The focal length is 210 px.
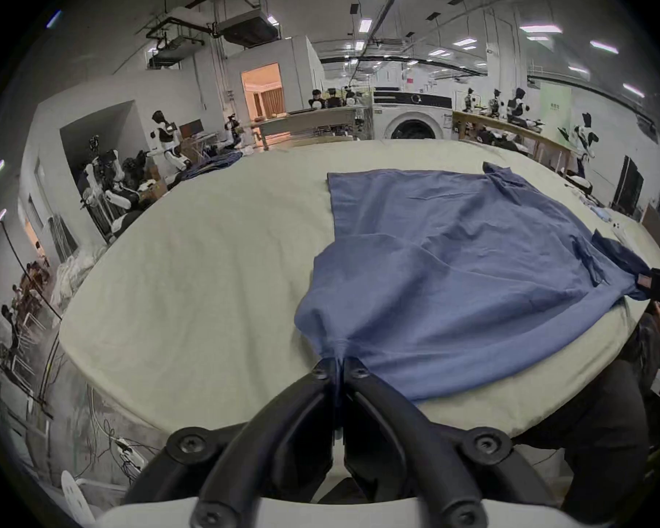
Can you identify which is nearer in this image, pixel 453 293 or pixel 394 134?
pixel 453 293

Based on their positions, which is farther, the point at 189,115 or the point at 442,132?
the point at 189,115

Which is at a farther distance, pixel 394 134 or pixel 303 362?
pixel 394 134

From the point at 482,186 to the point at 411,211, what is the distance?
0.214 m

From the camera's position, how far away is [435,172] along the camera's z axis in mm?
425

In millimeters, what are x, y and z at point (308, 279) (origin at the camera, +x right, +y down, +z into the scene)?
(-25, 17, 239)

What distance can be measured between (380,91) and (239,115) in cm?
551.4

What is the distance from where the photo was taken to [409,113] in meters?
1.092

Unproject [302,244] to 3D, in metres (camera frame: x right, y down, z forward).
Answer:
(-0.039, -0.028, 0.290)

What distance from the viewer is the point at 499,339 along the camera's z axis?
15.0cm

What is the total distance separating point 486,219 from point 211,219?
0.538 m

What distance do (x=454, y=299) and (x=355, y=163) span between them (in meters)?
0.505

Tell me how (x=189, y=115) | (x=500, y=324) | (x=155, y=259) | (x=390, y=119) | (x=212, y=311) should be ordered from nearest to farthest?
(x=500, y=324), (x=212, y=311), (x=155, y=259), (x=390, y=119), (x=189, y=115)

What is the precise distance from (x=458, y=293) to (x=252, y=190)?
492 millimetres

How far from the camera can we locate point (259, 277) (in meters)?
0.252

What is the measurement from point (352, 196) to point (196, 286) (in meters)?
0.307

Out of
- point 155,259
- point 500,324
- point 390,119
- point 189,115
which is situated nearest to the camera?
point 500,324

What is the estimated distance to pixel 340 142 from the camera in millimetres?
850

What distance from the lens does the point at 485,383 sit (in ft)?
0.416

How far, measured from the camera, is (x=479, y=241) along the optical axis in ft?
0.778

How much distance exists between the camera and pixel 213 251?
30.9 cm

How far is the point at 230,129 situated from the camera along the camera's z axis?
108.57 inches

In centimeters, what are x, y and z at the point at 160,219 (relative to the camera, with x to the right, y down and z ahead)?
(-50.9, -13.5, 48.0)
